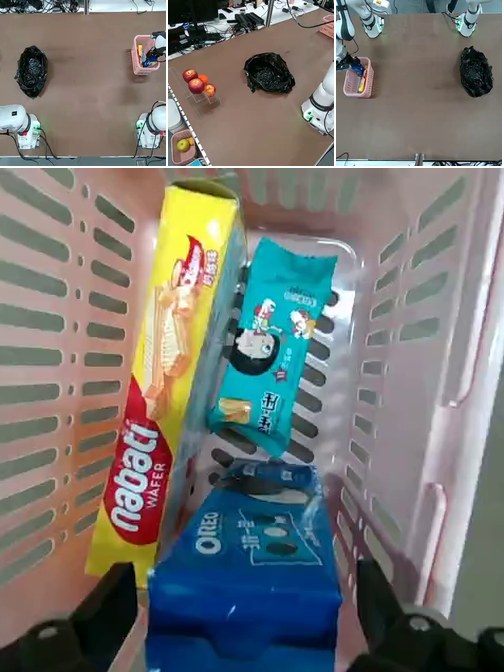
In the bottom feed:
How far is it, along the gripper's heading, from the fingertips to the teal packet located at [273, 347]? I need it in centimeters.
Ignoring sideways offset, the teal packet located at [273, 347] is ahead of the fingertips along the approach axis by 10.1cm.
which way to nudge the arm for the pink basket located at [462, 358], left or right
For alignment with the pink basket located at [462, 358], the direction of travel is right.
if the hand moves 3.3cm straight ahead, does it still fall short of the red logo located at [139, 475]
Yes
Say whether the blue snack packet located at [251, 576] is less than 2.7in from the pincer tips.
Yes
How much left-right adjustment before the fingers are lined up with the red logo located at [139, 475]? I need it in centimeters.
The sideways correction needed to align the end effector with the red logo located at [139, 475] is 5.5cm left.
